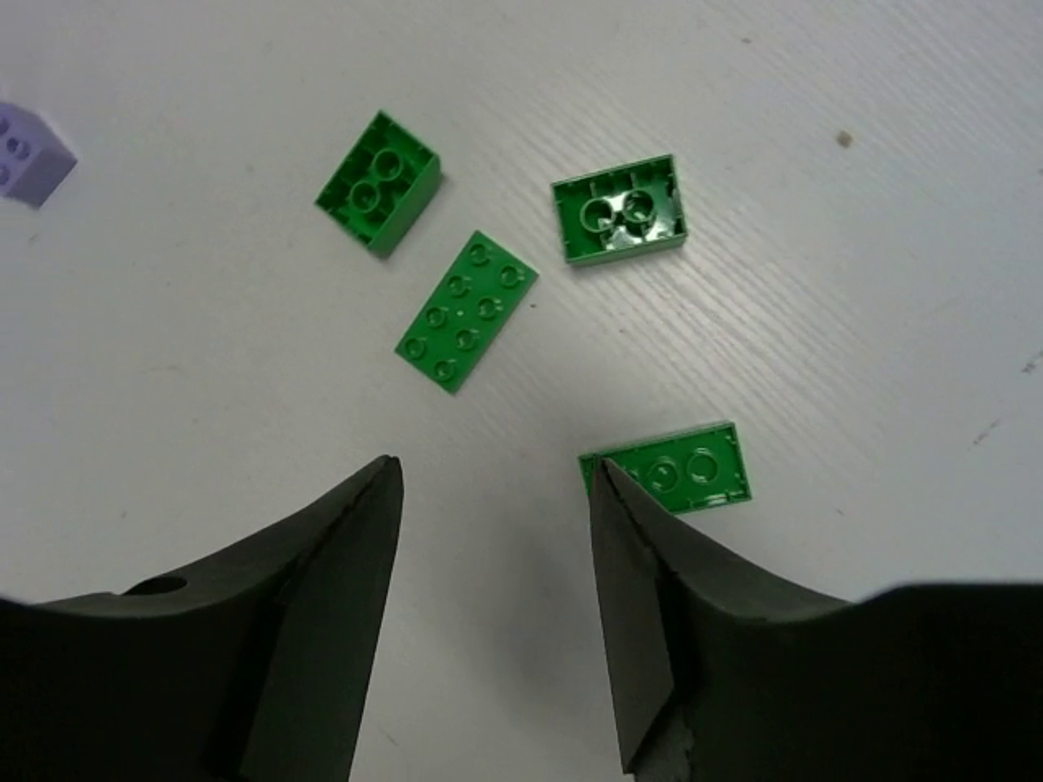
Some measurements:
If something is placed just right of the green brick near (x=621, y=212) in the picture, is it on the side of the green brick near (x=621, y=212) that faces the green lego near (x=388, y=175)? Return JSON. -> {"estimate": "no"}
If this photo were printed on clear film and viewed from the front, would the green brick near (x=621, y=212) be on the right or left of the green lego near (x=388, y=175)? Return JSON. -> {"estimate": "right"}
